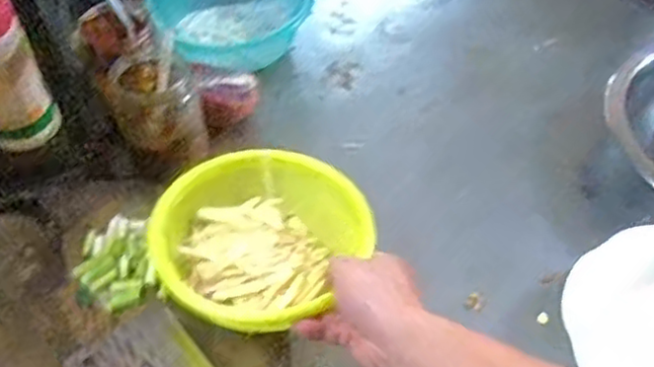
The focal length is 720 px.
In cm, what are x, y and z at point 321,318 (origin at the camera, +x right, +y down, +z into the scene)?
(-0.4, 10.2, 54.4)

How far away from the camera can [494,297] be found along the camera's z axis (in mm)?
771

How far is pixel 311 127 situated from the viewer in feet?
2.765

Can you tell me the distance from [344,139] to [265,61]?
0.420 ft

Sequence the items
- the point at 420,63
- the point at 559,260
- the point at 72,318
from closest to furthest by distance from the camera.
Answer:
the point at 72,318 < the point at 559,260 < the point at 420,63

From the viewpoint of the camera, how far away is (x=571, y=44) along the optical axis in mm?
880

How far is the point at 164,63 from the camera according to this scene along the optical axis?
74.0cm

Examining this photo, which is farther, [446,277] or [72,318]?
[446,277]

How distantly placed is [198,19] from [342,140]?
24.8 centimetres

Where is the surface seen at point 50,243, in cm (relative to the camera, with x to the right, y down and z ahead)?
(-25.9, 5.6, 67.0)

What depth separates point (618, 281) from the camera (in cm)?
69.5

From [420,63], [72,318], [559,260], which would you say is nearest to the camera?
[72,318]

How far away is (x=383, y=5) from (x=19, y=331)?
59.9 cm

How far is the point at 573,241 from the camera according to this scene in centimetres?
78.6

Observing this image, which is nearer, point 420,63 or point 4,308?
point 4,308

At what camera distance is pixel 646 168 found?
706 mm

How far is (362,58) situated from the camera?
0.879 meters

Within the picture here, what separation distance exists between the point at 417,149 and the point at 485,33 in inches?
7.08

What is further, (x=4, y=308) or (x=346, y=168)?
(x=346, y=168)

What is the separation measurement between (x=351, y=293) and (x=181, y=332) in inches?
7.03

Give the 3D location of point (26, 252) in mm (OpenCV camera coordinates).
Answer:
(-279, 64, 663)

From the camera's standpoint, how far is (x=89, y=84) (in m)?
0.705

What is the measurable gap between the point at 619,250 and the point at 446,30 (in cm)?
35.4
